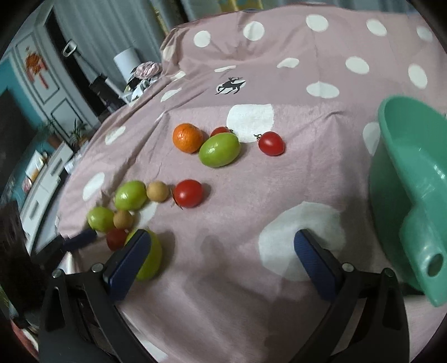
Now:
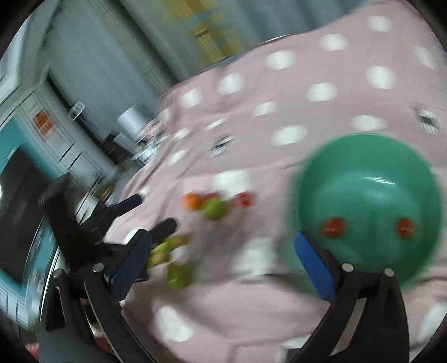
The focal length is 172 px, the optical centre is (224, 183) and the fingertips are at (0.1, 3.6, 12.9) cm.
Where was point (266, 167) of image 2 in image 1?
[302, 109]
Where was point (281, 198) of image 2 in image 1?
[327, 149]
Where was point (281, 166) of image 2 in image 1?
[330, 110]
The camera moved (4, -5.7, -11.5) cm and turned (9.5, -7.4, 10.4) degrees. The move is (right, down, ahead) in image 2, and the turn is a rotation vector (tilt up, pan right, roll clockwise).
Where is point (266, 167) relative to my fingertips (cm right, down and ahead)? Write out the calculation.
Match in image 1: (302, 109)
Lens distortion: too large to triangulate
Depth by eye ≈ 30.4 cm
Right of the camera ≈ 7.6 cm
Down from the camera ≈ -2.8 cm
From the fingertips = (right, down, depth) - fingertips = (7.6, -2.8, 30.4) - (0.1, 3.6, 12.9) = (7.5, -6.4, 17.5) cm
Would closing now pinch that exact spot? no
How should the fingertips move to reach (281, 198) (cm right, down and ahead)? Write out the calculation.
Match in image 1: (327, 149)
Lens distortion: too large to triangulate
Depth by eye ≈ 25.0 cm
Right of the camera ≈ 8.6 cm
Down from the camera ≈ 2.3 cm
From the fingertips = (right, down, depth) - fingertips = (8.6, 2.3, 25.0) - (0.1, 3.6, 12.9) = (8.5, -1.3, 12.1) cm
Would closing now pinch that exact spot? no
